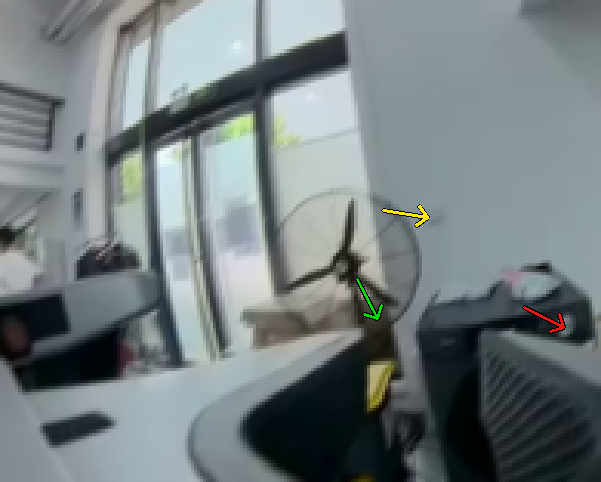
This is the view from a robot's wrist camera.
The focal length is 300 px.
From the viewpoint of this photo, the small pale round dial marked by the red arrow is 0.74 meters away.
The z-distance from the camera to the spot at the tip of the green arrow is 1.76 meters.
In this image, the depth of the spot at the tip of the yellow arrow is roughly 1.77 meters.
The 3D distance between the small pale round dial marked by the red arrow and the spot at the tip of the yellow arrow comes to 1.13 meters.
